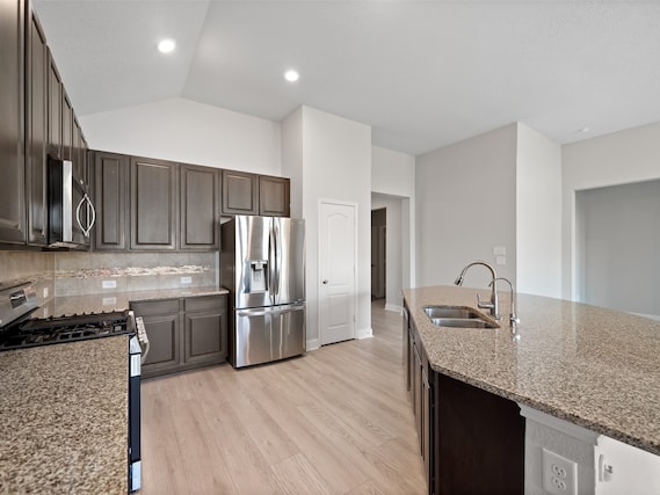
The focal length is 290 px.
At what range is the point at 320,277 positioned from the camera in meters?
4.03

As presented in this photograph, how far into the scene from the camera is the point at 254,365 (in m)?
3.30

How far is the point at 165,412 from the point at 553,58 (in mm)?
4858

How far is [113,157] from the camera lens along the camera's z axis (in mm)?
3019

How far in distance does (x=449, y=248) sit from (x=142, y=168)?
4.78 m

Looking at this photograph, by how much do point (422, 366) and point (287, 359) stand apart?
2309 mm

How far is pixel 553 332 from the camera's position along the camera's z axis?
5.09 feet

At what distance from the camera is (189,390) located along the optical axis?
2719 millimetres

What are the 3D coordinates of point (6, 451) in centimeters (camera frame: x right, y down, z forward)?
(-71, 45, 63)

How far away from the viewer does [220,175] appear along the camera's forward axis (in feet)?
11.8

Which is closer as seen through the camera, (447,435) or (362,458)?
(447,435)

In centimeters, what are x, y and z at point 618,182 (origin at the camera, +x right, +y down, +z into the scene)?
(449, -101, 465)

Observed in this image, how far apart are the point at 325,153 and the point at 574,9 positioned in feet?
8.88

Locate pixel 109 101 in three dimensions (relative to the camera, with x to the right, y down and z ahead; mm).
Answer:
(-2270, -1502, 2978)

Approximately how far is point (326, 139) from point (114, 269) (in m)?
3.06

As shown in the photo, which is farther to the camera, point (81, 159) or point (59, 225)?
point (81, 159)

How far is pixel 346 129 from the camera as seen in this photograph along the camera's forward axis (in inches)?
170

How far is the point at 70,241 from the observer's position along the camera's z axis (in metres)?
1.49

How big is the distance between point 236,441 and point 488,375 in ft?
5.87

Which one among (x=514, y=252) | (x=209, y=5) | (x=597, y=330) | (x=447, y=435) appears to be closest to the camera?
(x=447, y=435)

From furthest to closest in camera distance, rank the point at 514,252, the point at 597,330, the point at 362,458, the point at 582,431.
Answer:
the point at 514,252 → the point at 362,458 → the point at 597,330 → the point at 582,431

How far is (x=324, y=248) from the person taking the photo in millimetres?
4093
